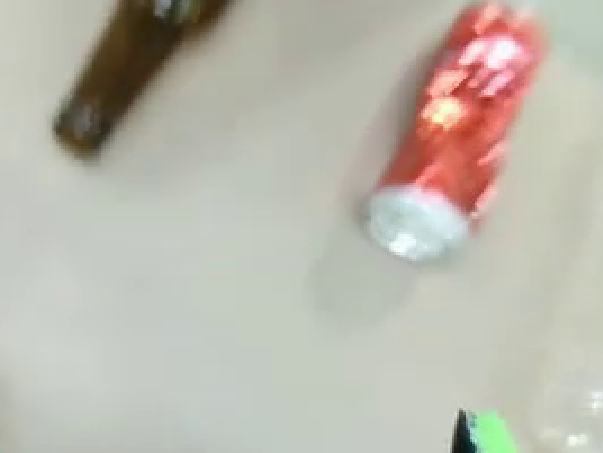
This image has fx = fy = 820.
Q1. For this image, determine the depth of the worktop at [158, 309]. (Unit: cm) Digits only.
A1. 36.7

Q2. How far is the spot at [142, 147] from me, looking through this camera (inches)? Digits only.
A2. 15.1

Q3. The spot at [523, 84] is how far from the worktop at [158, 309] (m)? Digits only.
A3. 0.210

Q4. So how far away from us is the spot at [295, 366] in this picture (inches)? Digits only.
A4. 14.9

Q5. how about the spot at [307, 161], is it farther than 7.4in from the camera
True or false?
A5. true

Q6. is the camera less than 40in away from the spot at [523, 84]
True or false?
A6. true

